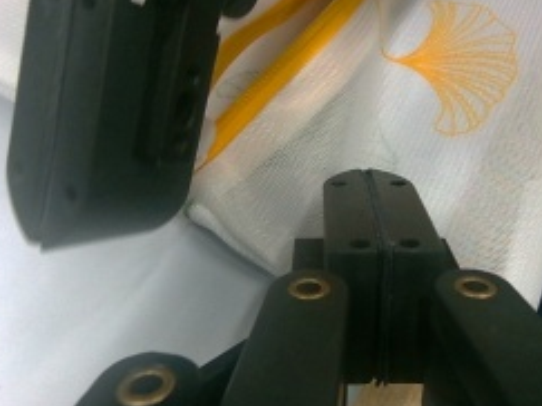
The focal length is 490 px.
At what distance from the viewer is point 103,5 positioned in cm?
6.8

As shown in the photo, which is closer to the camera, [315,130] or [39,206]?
[39,206]

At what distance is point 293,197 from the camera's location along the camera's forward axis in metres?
0.112

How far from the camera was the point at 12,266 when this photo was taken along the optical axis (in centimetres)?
11.3

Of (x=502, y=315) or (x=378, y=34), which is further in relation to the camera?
(x=378, y=34)

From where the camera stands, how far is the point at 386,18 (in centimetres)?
15.1

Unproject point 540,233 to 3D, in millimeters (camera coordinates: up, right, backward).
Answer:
(-7, 65, -109)

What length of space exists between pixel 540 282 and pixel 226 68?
3.83 inches

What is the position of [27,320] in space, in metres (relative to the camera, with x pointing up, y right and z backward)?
(-0.025, -0.050, -0.106)

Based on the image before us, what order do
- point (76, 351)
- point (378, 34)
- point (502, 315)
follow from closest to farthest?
point (502, 315) → point (76, 351) → point (378, 34)

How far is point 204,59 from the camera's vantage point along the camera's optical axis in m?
0.078

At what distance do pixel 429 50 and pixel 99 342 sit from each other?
0.391ft

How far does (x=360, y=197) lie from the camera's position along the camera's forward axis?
79mm

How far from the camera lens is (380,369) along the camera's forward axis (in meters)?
0.065

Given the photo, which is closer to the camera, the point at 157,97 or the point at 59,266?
the point at 157,97

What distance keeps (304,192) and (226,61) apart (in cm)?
4.6

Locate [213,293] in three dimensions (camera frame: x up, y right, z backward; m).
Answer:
(-0.020, -0.012, -0.107)

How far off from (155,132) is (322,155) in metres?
0.057

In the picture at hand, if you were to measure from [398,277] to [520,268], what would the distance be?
0.061 m

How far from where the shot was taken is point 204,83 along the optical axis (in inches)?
3.15

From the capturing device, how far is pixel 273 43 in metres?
0.142

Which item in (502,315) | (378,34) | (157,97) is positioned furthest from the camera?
(378,34)

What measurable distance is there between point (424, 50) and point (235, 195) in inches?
2.97
